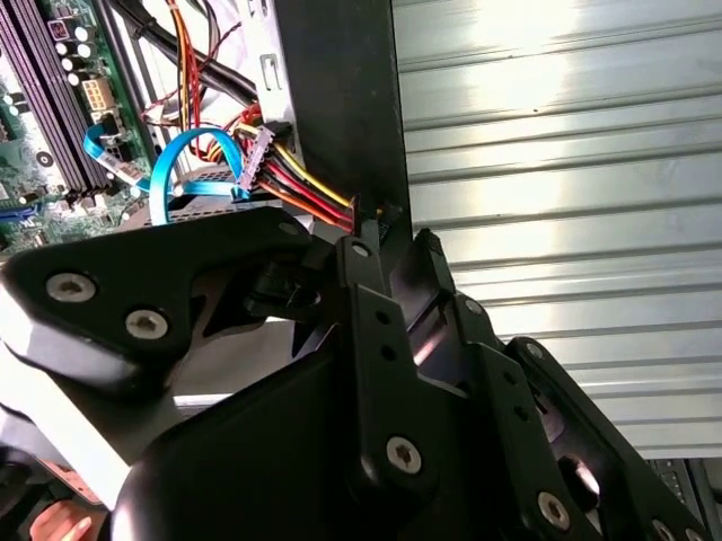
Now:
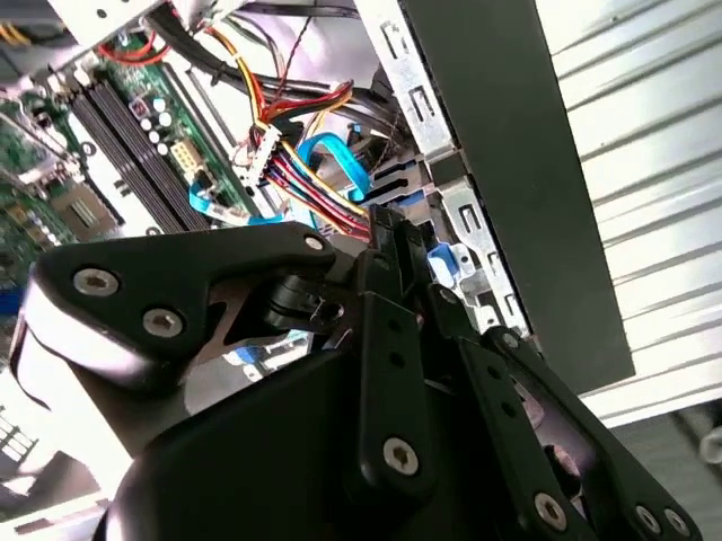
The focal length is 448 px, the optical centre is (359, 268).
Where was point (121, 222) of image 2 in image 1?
[10, 136]
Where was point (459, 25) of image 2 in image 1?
[328, 81]
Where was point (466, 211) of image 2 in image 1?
hidden
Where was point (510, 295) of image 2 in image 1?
hidden
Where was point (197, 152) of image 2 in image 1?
[112, 95]
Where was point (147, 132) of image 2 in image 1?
[61, 56]
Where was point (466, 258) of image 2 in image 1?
hidden
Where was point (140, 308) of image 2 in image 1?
on the gripper
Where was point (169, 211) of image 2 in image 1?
[67, 144]
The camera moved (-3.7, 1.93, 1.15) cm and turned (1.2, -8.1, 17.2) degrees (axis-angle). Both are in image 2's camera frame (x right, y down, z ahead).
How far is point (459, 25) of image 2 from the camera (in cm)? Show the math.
In image 1: (328, 81)
Lens distortion: small
Corrected for the turn = (328, 81) rotated by (-1.2, 8.1, -17.2) degrees = (339, 101)
Shift in x = 339 - 459 = -120 px
Pixels from centre = 339 - 359 = -20 px
Depth = (focal length * move right - pixels from centre * move ahead) / shift = (448 * (-3.7) - (-20) * 1.15) / (-120) = (-1657.6 - (-23)) / (-120) = -1634.6 / (-120) = 13.6 cm
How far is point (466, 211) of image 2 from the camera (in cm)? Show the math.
In image 1: hidden, so can't triangulate
Depth by eye: about 17.0 cm
